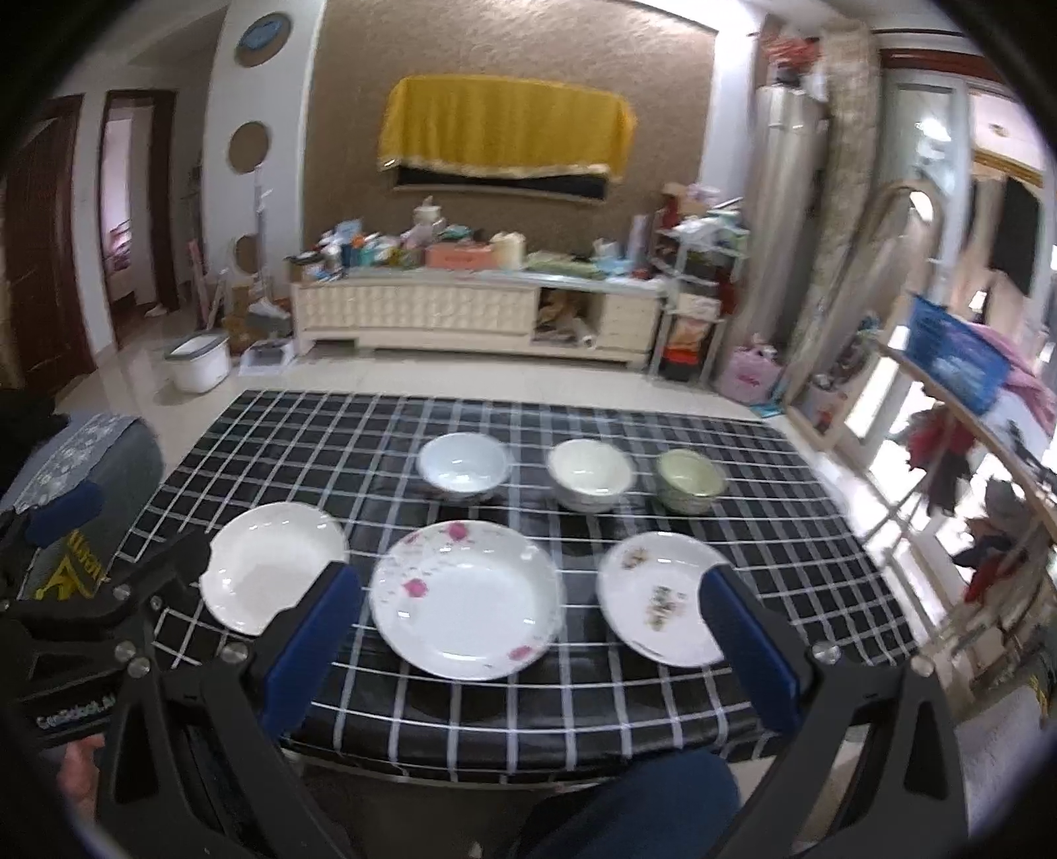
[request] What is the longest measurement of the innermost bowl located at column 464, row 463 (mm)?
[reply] Around 120 mm, longest side.
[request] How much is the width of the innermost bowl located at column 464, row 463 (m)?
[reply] Best guess: 0.084 m.
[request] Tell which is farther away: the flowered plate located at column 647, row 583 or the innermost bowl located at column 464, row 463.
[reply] Looks like the innermost bowl.
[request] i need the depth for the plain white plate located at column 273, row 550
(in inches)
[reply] Around 15.6 in.
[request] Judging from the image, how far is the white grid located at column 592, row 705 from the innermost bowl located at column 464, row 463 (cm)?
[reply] It's about 34.7 cm.
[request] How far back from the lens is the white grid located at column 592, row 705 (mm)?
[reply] That's 320 mm.
